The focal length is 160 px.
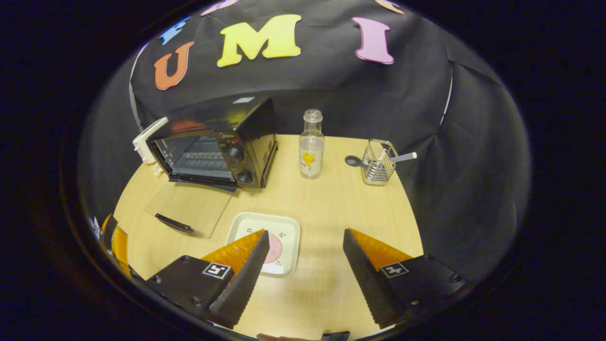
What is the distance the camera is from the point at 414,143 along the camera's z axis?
653 mm

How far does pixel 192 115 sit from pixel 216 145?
0.520 ft

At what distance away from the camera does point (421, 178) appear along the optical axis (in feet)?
2.262

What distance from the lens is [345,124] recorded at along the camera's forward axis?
2.046ft

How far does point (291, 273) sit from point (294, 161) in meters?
0.356

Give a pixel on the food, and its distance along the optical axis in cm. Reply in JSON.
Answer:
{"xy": [273, 250], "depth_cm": 26.4}

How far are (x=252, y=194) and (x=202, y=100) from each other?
1.734 feet

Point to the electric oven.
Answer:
(215,144)

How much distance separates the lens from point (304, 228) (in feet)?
1.000

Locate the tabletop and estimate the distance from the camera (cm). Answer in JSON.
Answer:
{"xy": [331, 208], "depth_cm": 34.3}

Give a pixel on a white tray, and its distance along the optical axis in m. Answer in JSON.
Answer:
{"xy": [283, 227], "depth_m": 0.305}

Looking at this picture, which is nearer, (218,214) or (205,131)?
(205,131)

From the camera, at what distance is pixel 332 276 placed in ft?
0.725

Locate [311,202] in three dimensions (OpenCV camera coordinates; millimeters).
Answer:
(17, 78, 355)

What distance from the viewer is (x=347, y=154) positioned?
1.660ft

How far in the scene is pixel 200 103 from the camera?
0.480 meters

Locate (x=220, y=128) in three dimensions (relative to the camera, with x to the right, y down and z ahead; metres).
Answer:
(-0.155, -0.096, 0.240)

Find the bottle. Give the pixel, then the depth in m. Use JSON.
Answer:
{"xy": [310, 149], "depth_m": 0.341}

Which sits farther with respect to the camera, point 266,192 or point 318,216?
point 266,192

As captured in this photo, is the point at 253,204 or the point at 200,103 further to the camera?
the point at 200,103

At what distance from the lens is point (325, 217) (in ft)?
1.065

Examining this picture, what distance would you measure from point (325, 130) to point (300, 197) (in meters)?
0.412
